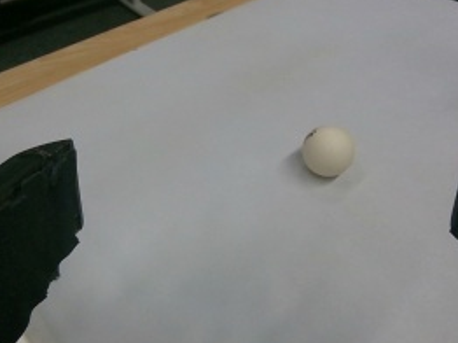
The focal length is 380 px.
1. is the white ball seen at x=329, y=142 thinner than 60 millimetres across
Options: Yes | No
Yes
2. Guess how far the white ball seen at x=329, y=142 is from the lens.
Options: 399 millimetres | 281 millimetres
281 millimetres
